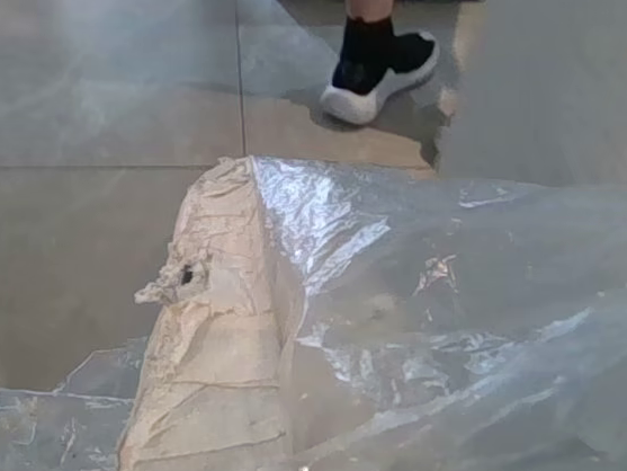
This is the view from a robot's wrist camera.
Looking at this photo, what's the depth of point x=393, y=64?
The camera sees point x=393, y=64 at a depth of 133.6 centimetres.

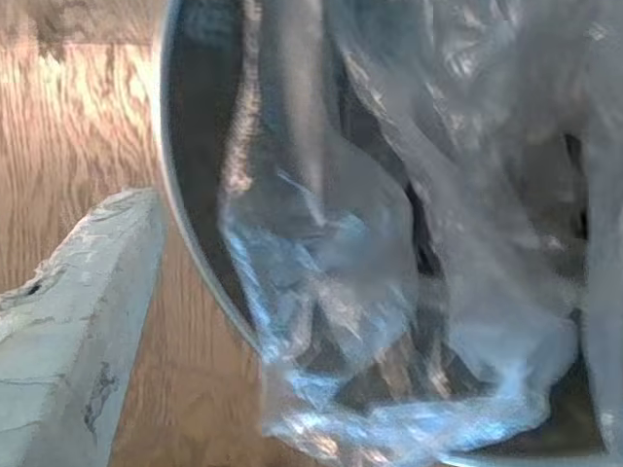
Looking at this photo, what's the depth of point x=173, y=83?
The camera sees point x=173, y=83 at a depth of 22.0 centimetres.

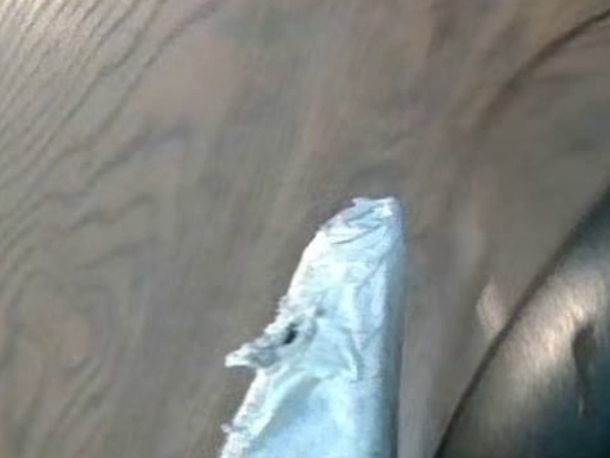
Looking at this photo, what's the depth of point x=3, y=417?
The camera sees point x=3, y=417 at a depth of 49.6 centimetres.

